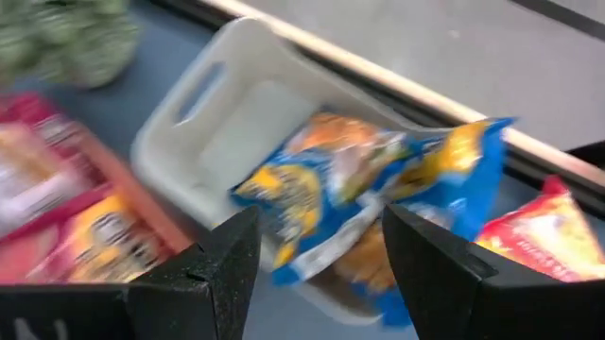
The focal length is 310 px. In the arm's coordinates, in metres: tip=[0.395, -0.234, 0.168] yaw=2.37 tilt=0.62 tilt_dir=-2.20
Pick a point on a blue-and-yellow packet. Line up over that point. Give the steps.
Blue-and-yellow packet: pixel (379, 189)
Where the gripper would land: (331, 230)
Error right in the image ≈ 0.028 m
Error up in the image ≈ 0.023 m
Image right, in the arm's axes = (cos(yaw), sin(yaw)) = (cos(2.37), sin(2.37)) = (-0.717, 0.697)
Image up, in the arm's axes = (-sin(yaw), cos(yaw)) = (-0.697, -0.717)
Move = error right × image right + error up × image up = 0.028 × (-0.717, 0.697) + 0.023 × (-0.697, -0.717) = (-0.036, 0.003) m
Target = tip + move = (0.395, -0.234) + (-0.036, 0.003) = (0.359, -0.231) m
Length of the move = √((-0.036)² + 0.003²) = 0.036 m
Already lined up (within 0.02 m)? 0.036 ≥ 0.02, so no
